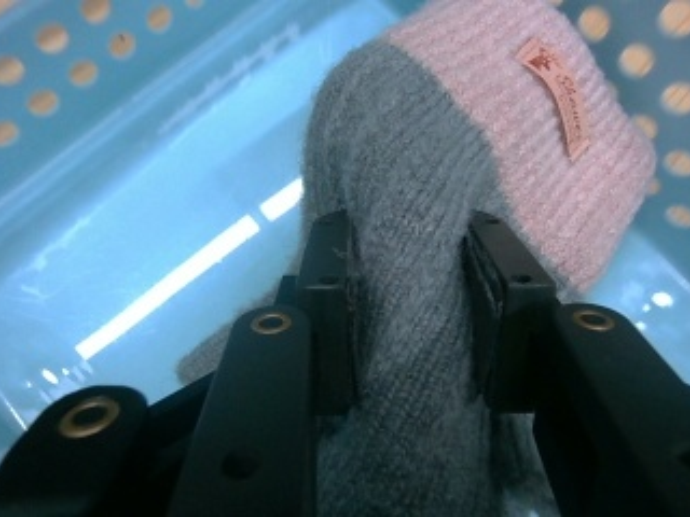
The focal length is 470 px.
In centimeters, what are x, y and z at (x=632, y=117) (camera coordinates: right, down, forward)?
(7.9, -3.9, 12.3)

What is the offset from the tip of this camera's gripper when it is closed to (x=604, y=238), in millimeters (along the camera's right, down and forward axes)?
(56, -1, 10)

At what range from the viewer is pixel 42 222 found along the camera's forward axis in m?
0.17

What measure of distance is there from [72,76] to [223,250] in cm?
7.1

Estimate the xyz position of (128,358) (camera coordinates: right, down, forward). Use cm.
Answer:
(-7.1, 3.3, 15.8)

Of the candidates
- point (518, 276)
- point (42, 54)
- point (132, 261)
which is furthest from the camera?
point (132, 261)

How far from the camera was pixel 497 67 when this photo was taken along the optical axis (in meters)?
0.11

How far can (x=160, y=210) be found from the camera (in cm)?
16.9

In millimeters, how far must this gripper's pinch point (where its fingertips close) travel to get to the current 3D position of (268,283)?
70

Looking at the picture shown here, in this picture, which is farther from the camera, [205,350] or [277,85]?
[277,85]

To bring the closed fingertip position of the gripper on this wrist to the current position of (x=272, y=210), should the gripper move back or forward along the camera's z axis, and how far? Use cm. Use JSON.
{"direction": "forward", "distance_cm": 6.2}

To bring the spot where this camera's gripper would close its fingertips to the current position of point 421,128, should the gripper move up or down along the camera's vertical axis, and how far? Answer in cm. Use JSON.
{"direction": "up", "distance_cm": 2.4}

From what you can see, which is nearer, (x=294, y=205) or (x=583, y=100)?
(x=583, y=100)

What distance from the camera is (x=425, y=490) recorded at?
87 mm

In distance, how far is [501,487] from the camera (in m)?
0.09

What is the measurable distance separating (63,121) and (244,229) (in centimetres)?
6.8

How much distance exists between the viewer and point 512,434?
0.09m

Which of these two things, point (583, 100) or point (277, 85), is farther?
point (277, 85)

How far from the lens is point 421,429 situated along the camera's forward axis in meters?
0.09

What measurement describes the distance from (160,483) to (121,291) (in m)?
0.11

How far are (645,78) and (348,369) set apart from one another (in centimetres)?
11.3

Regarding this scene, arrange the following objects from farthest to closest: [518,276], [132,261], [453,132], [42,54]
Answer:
[132,261]
[42,54]
[453,132]
[518,276]

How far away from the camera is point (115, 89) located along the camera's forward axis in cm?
16.6

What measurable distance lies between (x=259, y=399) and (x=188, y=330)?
109 mm

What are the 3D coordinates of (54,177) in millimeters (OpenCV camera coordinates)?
(-100, -28, 169)

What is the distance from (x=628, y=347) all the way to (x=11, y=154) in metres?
0.18

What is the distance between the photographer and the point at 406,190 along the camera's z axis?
9.7 centimetres
